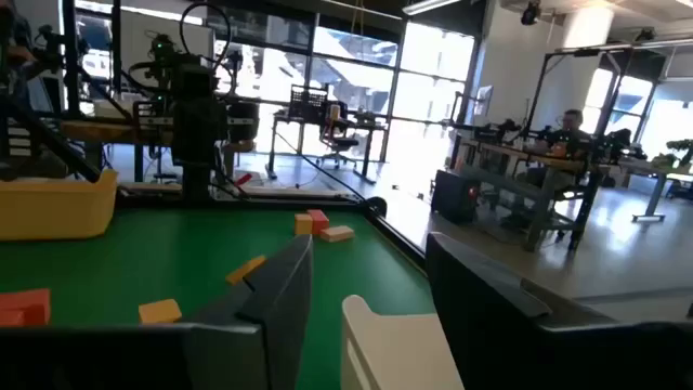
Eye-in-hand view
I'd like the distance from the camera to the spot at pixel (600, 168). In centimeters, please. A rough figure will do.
307
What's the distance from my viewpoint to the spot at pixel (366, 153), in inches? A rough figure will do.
192
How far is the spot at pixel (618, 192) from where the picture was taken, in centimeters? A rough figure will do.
535
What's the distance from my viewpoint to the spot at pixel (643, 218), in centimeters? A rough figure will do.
465
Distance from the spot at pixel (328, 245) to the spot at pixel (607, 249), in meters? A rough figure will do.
3.93
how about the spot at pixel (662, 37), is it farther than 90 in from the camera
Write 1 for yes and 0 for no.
1
